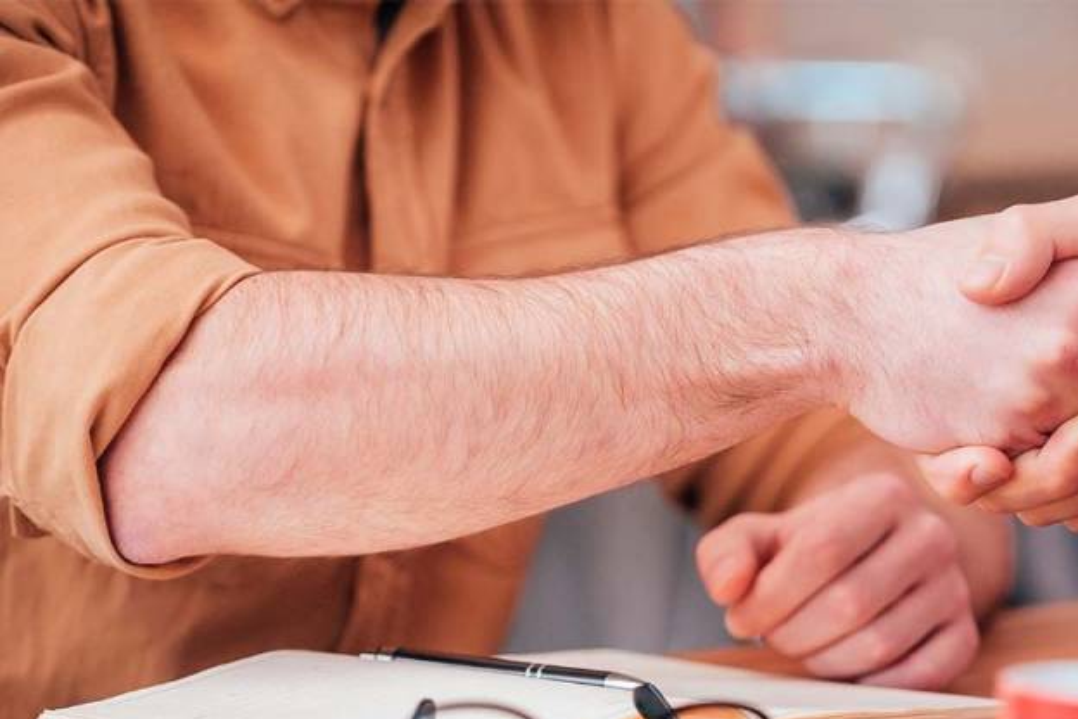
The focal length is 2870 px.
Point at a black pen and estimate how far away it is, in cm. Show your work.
Location: (515, 666)
Endpoints: (363, 655), (643, 685)
Apparent span = sqrt((643 - 363)^2 + (685 - 655)^2) = 282 px
True span ≈ 9.8 cm
Depth = focal length * true span / apparent span = 2870 * 9.8 / 282 = 99.7 cm
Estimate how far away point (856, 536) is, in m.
1.14
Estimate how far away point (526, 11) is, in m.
1.35
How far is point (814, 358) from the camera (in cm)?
111.6
